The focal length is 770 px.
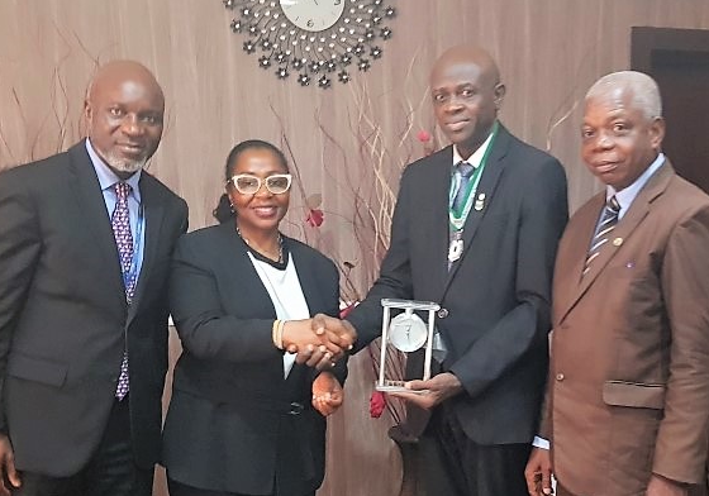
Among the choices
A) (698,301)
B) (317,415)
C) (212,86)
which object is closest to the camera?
(698,301)

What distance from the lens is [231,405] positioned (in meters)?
1.78

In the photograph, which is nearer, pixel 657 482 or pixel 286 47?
pixel 657 482

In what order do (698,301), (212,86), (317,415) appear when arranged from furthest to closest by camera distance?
(212,86), (317,415), (698,301)

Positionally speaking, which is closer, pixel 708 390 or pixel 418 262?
pixel 708 390

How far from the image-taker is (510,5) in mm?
2915

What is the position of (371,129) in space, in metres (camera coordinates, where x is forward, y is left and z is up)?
(2.81, -0.06, 0.43)

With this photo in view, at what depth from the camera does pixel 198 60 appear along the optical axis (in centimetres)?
264

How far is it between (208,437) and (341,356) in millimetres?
362

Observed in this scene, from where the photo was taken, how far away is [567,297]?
1733 millimetres

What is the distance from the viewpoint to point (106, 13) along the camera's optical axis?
2547 mm

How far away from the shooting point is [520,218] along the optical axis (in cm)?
183

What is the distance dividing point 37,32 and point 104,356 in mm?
1314

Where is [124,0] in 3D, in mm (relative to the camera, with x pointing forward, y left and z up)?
(2559, 774, 833)

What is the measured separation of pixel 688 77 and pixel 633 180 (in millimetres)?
1798

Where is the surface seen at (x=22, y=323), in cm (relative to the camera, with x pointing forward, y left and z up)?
(173, 76, -17)

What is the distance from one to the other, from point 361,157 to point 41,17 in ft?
3.88

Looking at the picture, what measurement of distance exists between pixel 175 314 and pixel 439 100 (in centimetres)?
83

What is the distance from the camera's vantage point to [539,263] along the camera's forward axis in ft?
6.00

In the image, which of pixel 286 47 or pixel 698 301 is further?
pixel 286 47

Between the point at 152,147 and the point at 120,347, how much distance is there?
0.47 metres

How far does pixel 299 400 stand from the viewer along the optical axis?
6.06ft

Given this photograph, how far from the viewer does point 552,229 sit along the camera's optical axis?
73.1 inches
